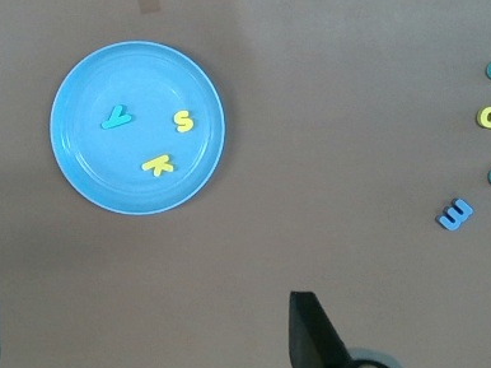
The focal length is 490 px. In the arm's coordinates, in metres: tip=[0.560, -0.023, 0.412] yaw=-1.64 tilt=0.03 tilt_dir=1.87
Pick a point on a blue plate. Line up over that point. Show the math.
Blue plate: at (122, 79)
Where the gripper would land: (180, 133)
Gap right in the picture ≈ -0.065 m
Gap up in the picture ≈ 0.065 m
Picture right, in the arm's axes = (cos(yaw), sin(yaw)) = (cos(-1.64), sin(-1.64)) = (-0.069, -0.998)
Picture up, in the arm's axes = (-sin(yaw), cos(yaw)) = (0.998, -0.069)
Move = gap right · picture right + gap up · picture up = -0.065 · (-0.069, -0.998) + 0.065 · (0.998, -0.069) = (0.069, 0.060) m
Target = tip + move = (0.560, -0.023) + (0.069, 0.060) = (0.629, 0.037) m
Length of the move = √(0.069² + 0.060²) = 0.091 m
Lined up to begin with (within 0.02 m)? 0.091 ≥ 0.02, so no
